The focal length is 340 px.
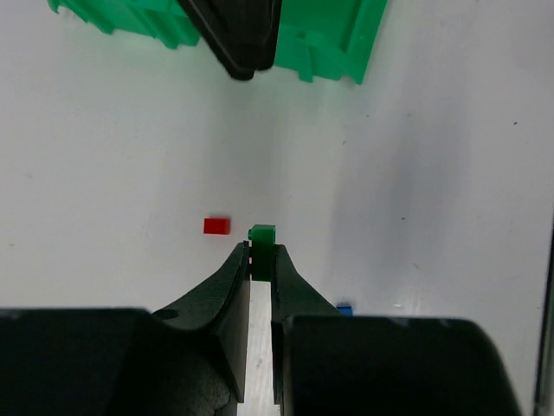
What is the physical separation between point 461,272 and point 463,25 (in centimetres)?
24.3

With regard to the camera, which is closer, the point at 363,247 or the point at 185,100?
the point at 363,247

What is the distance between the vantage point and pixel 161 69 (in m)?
0.38

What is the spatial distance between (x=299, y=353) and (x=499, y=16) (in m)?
0.42

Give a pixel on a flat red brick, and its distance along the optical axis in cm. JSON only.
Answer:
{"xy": [216, 225], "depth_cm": 34.2}

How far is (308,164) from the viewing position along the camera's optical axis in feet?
1.13

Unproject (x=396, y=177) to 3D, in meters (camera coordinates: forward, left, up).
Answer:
(0.328, -0.117, 0.032)

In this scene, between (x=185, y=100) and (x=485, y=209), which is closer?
(x=485, y=209)

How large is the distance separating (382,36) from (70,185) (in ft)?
1.24

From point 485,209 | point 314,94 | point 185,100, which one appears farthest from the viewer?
point 185,100

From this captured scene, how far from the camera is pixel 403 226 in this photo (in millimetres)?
322

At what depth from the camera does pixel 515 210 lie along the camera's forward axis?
30.7cm

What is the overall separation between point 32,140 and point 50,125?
0.097ft

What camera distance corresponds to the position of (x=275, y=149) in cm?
35.1

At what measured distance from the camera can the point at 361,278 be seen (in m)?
0.32

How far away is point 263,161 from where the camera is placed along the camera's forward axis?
0.35 metres

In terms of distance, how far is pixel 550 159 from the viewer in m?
0.31

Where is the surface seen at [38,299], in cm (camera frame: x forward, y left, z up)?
(37.7, 26.7, -10.0)
